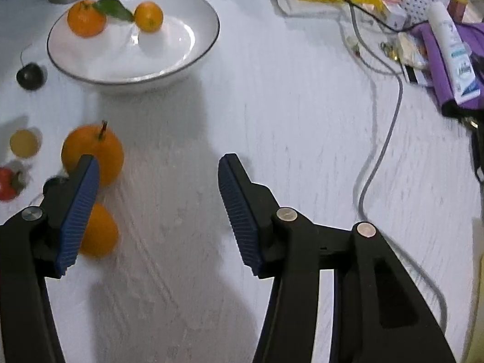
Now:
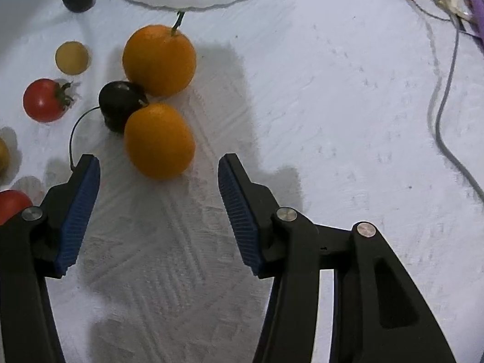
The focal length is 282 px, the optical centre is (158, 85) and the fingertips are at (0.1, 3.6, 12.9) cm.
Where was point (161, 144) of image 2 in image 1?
[93, 230]
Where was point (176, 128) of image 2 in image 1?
[101, 222]
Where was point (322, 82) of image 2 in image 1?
[252, 163]
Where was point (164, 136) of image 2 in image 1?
[94, 224]
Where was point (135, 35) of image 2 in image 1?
[70, 136]
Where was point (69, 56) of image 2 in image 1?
[20, 144]
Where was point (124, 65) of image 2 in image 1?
[62, 161]
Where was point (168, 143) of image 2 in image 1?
[98, 230]
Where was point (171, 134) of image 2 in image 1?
[99, 224]
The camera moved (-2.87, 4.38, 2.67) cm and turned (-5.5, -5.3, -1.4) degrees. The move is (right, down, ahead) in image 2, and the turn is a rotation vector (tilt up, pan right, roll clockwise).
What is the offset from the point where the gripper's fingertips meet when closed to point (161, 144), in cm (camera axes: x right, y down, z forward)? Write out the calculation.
In image 1: (93, 230)
Lens distortion: too large to triangulate
Depth by eye ≈ 12.5 cm
Right of the camera = (x - centre x) · depth / focal length = (161 - 158) · 12.5 / 282 = 0.1 cm
Down from the camera = (y - centre y) · depth / focal length = (144 - 85) · 12.5 / 282 = 2.6 cm
From the fingertips = (right, down, depth) - fingertips = (0.1, 2.6, 12.5) - (0.1, 3.6, 12.9) = (0.0, -1.0, -0.4) cm
Is that point where the fingertips would close? maybe
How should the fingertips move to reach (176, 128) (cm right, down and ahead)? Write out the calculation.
In image 1: (101, 222)
Lens distortion: too large to triangulate
Depth by eye ≈ 12.8 cm
Right of the camera = (x - centre x) · depth / focal length = (176 - 158) · 12.8 / 282 = 0.8 cm
Down from the camera = (y - centre y) · depth / focal length = (128 - 85) · 12.8 / 282 = 2.0 cm
From the fingertips = (right, down, depth) - fingertips = (0.8, 2.0, 12.8) - (0.1, 3.6, 12.9) = (0.7, -1.6, -0.1) cm
Is that point where the fingertips would close? maybe
